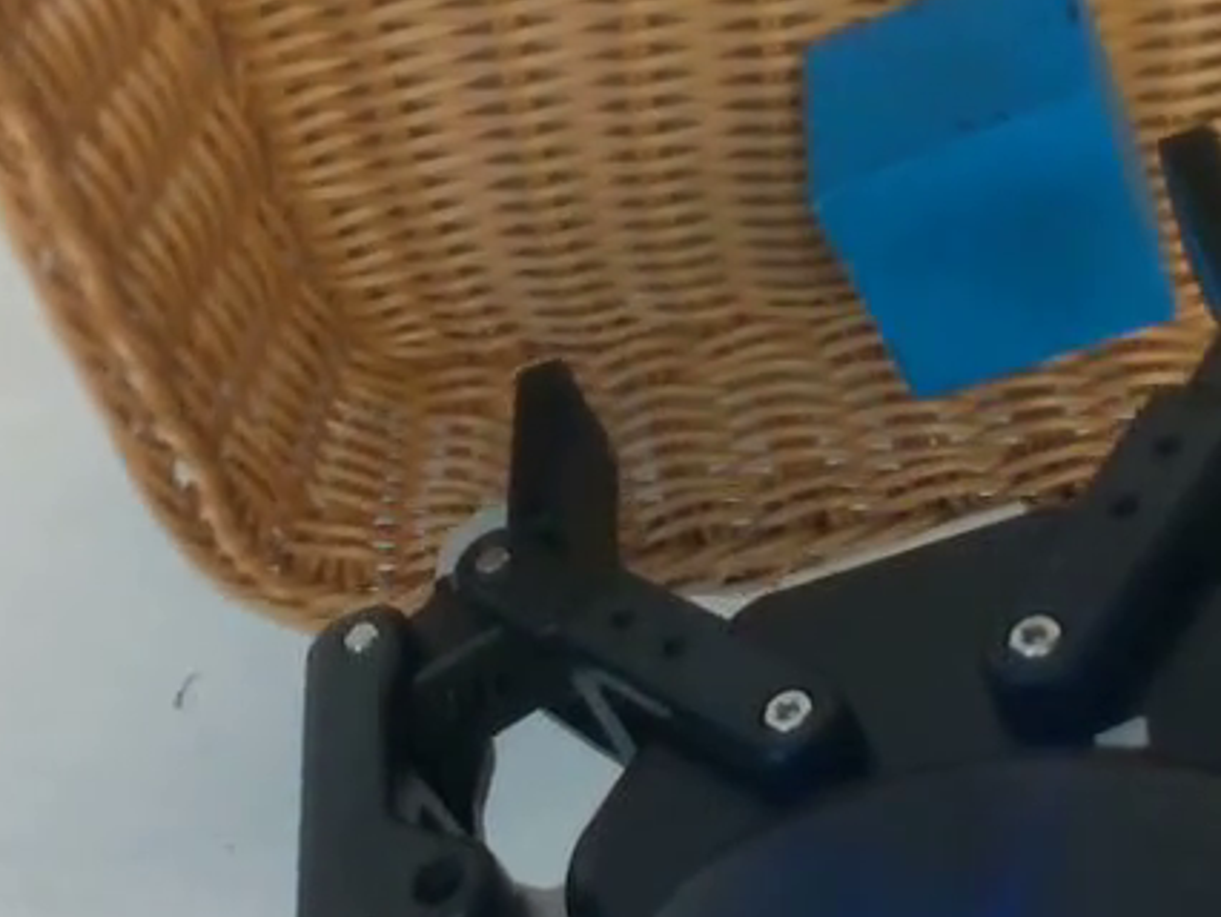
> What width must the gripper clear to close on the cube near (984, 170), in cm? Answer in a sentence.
From the image, the width of the cube near (984, 170) is estimated at 5.3 cm.
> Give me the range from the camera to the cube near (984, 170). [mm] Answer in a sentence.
The cube near (984, 170) appears at a camera distance of 288 mm.
